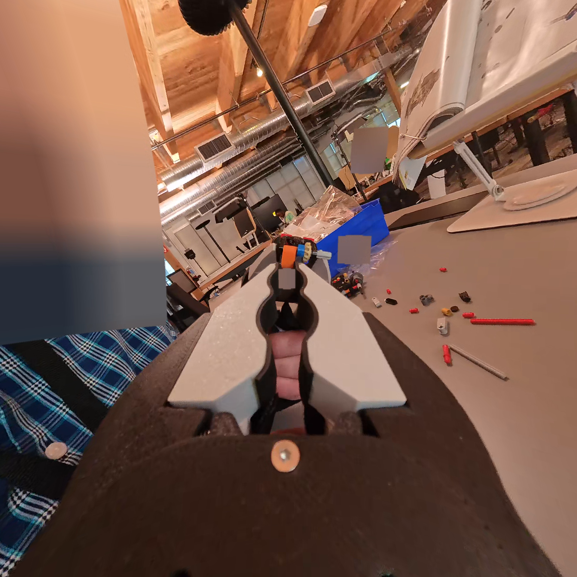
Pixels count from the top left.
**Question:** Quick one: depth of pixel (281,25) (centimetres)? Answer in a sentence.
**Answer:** The camera is separated from pixel (281,25) by 382.8 centimetres.

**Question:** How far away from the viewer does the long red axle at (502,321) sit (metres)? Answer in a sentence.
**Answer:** The camera sees the long red axle at (502,321) at a depth of 0.232 metres.

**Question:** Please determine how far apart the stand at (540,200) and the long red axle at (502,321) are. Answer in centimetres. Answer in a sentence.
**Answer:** The estimated distance from the long red axle at (502,321) to the stand at (540,200) is 27.6 centimetres.

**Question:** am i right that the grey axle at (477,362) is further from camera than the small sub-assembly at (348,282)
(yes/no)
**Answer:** no

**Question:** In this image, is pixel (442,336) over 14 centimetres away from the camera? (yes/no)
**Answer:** yes

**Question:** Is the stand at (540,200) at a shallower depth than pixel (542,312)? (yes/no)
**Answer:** no

